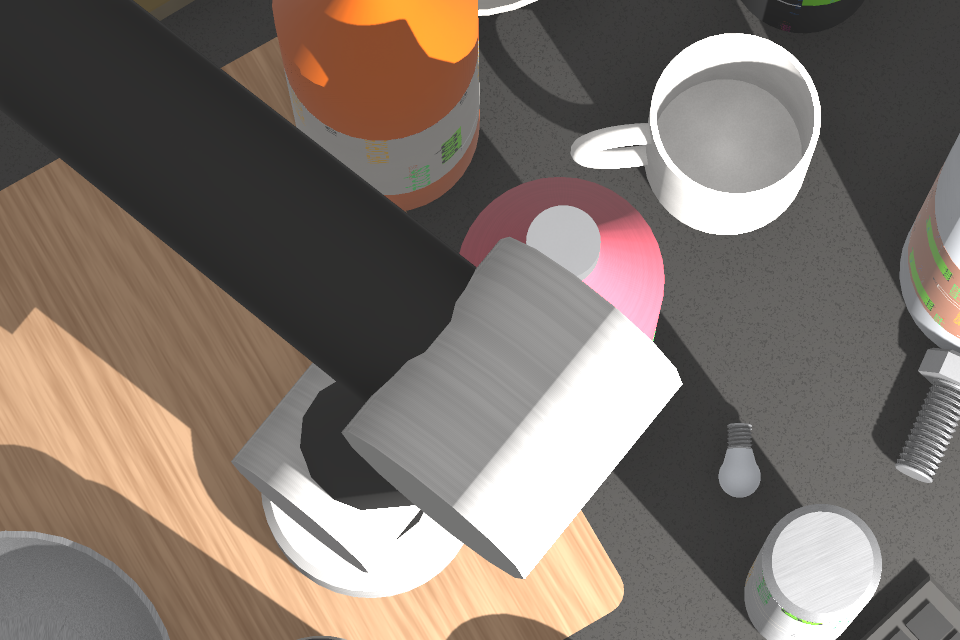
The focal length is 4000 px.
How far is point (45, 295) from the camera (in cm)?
192.1
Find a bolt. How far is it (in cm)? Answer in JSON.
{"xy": [933, 416], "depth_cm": 188.6}
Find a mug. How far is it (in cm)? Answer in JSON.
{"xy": [720, 134], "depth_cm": 193.1}
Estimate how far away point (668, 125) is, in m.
1.931
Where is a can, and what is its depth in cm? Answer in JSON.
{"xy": [813, 574], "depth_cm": 176.2}
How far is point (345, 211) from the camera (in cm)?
133.4
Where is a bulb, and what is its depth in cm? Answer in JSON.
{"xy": [739, 463], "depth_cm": 188.7}
